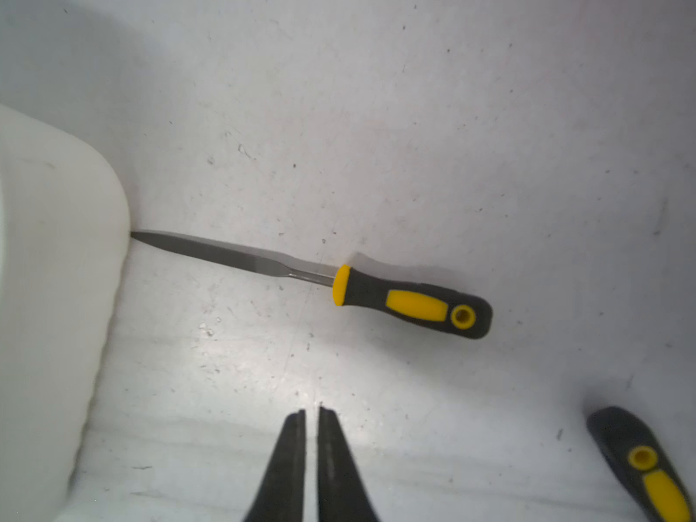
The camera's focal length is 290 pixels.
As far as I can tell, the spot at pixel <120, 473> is 6.0 inches from the camera.
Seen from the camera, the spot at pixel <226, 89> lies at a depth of 5.1 inches.
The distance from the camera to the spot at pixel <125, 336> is 5.7 inches.
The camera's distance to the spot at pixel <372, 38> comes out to 5.0 inches.
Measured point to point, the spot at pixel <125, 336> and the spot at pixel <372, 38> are 7.2 inches apart.
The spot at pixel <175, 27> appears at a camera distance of 5.1 inches.
